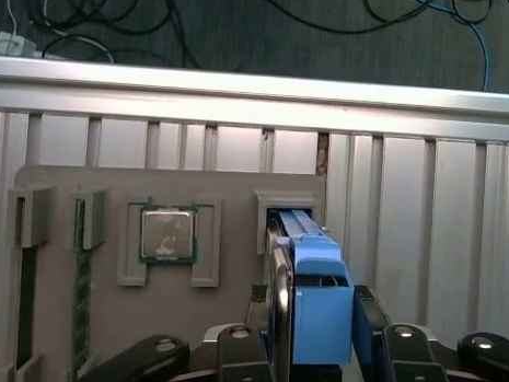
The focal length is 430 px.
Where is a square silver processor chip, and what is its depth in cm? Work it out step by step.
Pixel: (166, 226)
Endpoints: (167, 262), (168, 207)
Size in pixels = sqrt((168 - 167)**2 + (262 - 207)**2) = 55 px
True size ~ 3.6 cm
Distance = focal length * true size / size in pixels = 430 * 3.6 / 55 = 28.1 cm
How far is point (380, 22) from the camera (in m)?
1.167
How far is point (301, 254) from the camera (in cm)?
15.4
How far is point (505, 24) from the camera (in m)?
1.198
